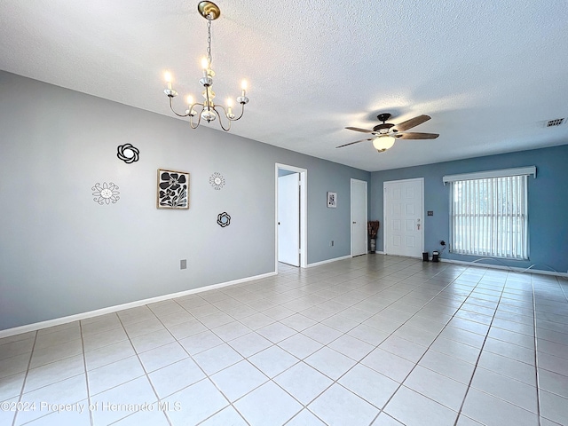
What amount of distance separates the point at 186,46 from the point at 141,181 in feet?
5.96

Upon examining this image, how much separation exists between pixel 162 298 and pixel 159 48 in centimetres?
292

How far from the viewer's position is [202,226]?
11.5 feet

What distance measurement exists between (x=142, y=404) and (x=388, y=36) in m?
3.05

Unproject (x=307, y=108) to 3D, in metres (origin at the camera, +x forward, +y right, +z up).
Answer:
(2.90, 0.30, 1.34)

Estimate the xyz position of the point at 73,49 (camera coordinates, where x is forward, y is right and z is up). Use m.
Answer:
(1.90, -1.77, 1.38)

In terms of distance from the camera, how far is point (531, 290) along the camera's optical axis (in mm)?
3496

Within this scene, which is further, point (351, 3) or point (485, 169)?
point (485, 169)

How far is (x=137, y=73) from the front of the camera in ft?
7.26

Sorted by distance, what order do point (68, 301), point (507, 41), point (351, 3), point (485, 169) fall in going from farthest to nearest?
point (485, 169)
point (68, 301)
point (507, 41)
point (351, 3)

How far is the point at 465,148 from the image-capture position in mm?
4520

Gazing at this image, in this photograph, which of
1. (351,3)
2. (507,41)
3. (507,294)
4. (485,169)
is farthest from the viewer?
(485,169)

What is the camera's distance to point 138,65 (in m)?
2.09

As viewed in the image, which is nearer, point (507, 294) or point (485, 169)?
point (507, 294)

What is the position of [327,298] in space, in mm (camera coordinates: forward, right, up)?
(3189, 610, -1213)

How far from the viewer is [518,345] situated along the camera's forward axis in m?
2.04

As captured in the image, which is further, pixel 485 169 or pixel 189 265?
pixel 485 169

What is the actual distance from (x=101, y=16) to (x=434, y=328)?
12.8 ft

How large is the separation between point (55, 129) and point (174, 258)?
77.6 inches

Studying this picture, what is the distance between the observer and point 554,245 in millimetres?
4324

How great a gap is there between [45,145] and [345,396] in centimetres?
362

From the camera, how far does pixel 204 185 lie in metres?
3.54

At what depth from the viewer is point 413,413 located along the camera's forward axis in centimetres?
134
